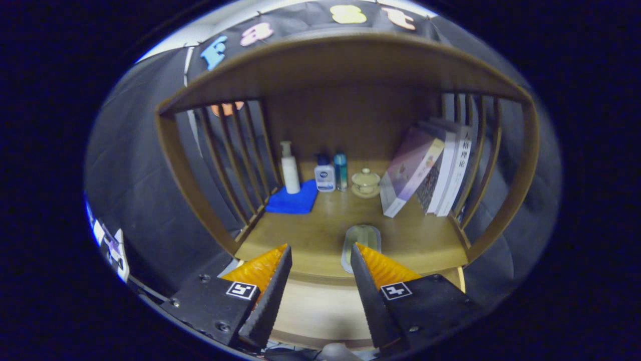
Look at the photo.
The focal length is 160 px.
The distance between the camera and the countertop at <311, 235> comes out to three hundred sixty-four millimetres.
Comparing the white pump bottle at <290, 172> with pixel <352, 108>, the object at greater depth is the white pump bottle at <290, 172>.
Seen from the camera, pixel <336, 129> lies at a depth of four hundred forty millimetres.
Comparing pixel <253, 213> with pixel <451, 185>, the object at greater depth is pixel <253, 213>.
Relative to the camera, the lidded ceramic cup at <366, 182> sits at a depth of four hundred forty-four millimetres.
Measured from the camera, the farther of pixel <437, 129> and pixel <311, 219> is pixel <311, 219>.
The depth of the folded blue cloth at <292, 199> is four hundred sixty-nine millimetres.
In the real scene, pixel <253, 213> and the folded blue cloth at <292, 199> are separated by one hundred twenty-seven millimetres, point to point.
